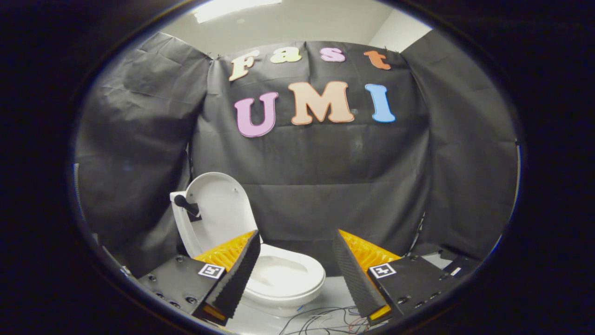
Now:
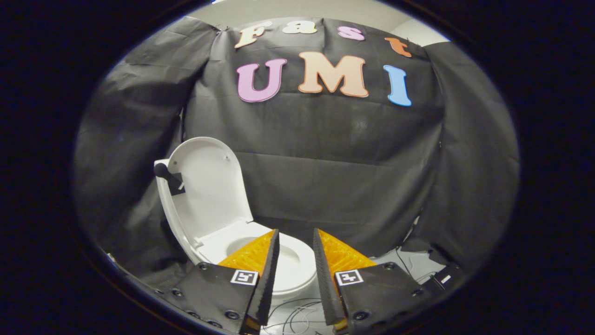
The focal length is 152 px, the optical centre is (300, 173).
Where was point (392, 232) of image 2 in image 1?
[397, 241]
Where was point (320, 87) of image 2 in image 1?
[310, 118]
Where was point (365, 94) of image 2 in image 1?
[351, 118]
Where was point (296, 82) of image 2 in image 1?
[289, 114]
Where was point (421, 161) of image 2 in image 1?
[414, 171]
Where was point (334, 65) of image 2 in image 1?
[320, 93]
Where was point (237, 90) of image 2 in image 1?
[237, 125]
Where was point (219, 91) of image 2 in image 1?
[220, 126]
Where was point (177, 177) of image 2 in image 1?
[194, 206]
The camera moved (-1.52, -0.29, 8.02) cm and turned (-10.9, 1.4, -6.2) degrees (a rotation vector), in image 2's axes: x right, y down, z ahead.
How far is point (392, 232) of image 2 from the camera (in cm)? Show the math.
In image 1: (397, 241)
Lens distortion: too large to triangulate
Estimated depth ≈ 77.0 cm
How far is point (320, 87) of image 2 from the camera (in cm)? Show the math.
In image 1: (310, 118)
Lens distortion: too large to triangulate
Estimated depth ≈ 60.9 cm
